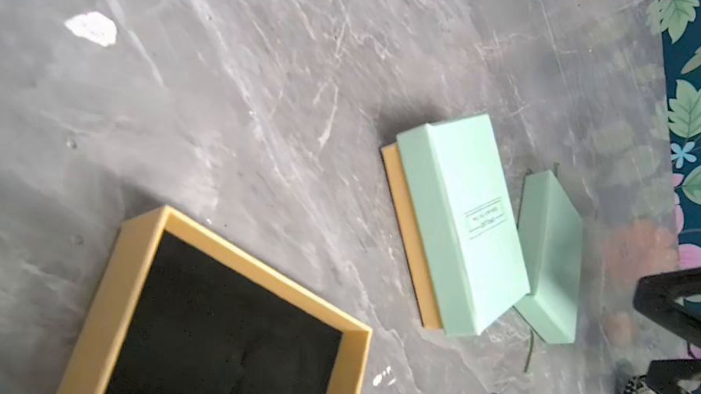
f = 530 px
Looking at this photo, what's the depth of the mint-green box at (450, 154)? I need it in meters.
0.204
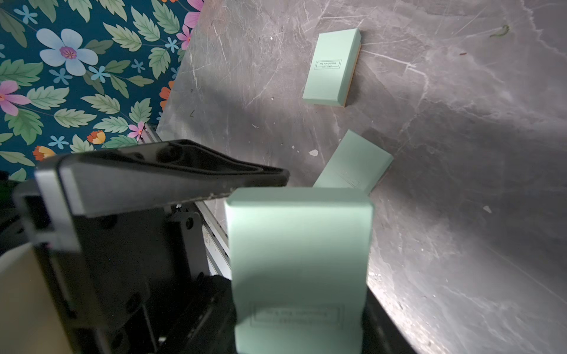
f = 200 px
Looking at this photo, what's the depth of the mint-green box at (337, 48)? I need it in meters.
0.232
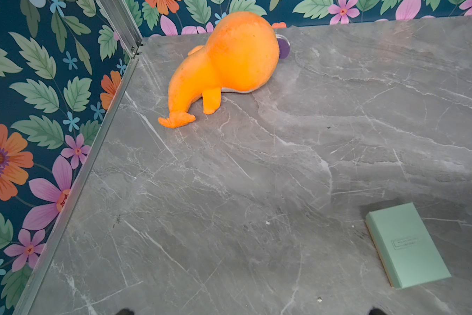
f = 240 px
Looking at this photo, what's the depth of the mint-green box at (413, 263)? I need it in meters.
0.253
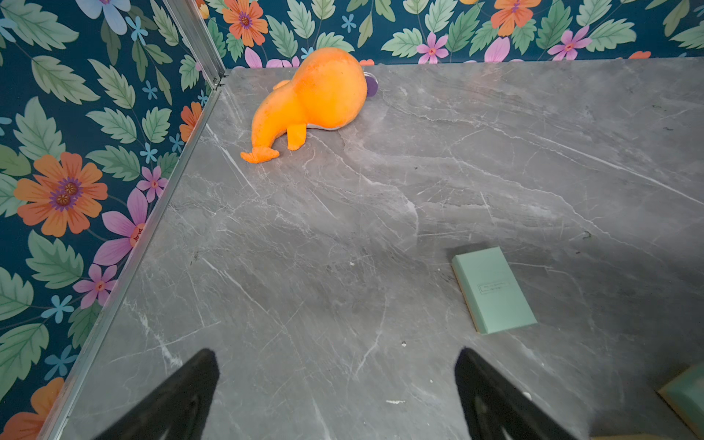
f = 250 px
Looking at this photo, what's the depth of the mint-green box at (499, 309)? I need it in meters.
0.255
